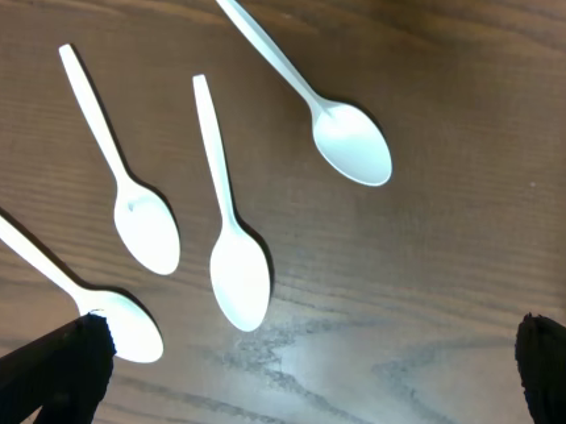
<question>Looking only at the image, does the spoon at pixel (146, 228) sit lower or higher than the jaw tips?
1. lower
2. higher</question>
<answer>2. higher</answer>
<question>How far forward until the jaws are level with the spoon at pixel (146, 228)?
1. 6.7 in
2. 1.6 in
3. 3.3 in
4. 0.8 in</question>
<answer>1. 6.7 in</answer>
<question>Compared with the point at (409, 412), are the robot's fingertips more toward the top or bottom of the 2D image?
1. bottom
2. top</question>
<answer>2. top</answer>
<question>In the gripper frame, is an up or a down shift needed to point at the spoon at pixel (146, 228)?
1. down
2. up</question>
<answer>1. down</answer>
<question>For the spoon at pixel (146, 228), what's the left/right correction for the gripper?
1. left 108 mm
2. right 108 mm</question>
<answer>1. left 108 mm</answer>
